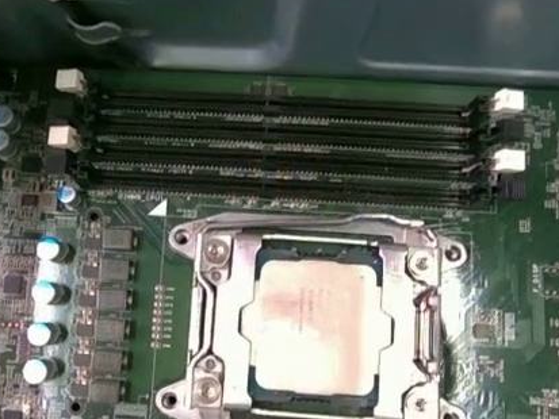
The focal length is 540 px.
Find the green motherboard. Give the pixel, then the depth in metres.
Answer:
(125, 329), 0.172 metres

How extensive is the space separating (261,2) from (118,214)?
3.32 inches

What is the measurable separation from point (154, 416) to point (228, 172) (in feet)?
0.288

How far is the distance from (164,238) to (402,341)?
0.286ft

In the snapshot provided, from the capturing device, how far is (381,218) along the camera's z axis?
7.45 inches

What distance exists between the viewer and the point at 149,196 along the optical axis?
7.41 inches

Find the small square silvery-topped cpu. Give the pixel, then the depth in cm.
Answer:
(314, 323), 17.6 cm

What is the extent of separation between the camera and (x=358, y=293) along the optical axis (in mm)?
179

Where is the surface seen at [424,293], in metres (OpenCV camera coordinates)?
(0.048, 0.028, 0.184)

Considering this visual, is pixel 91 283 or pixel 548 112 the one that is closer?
pixel 91 283

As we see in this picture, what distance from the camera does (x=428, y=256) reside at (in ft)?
0.610

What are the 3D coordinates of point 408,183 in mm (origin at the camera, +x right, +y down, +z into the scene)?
(45, -9, 196)

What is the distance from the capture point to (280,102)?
7.76 inches

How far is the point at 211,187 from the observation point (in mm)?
189

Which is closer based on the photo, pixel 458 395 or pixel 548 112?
pixel 458 395

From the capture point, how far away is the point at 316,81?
20.1 cm

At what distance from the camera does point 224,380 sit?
6.79 inches

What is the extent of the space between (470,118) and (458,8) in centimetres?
4.3
